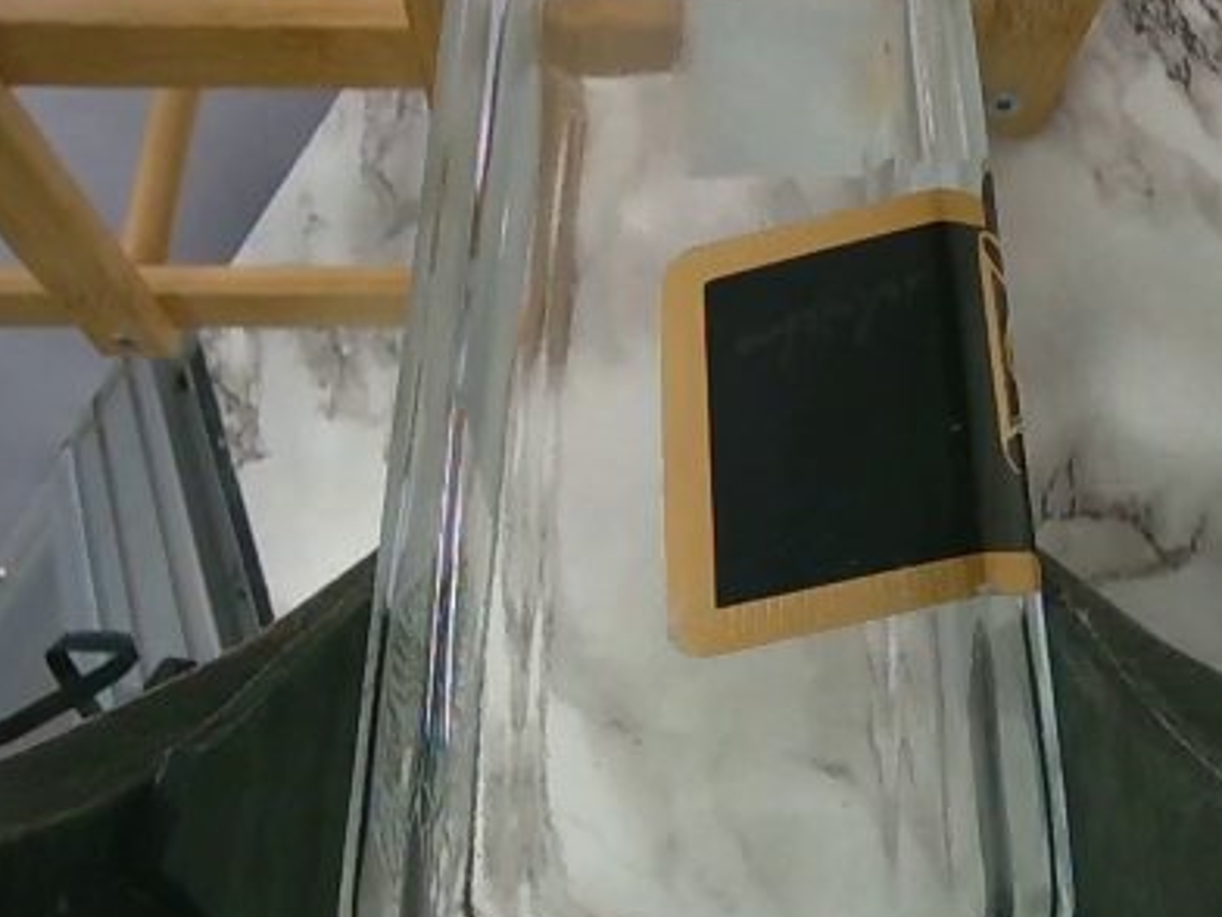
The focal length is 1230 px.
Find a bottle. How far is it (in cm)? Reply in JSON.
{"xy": [709, 868], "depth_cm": 10.1}
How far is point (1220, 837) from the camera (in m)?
0.069
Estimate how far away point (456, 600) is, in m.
0.109
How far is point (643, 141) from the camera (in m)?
0.127
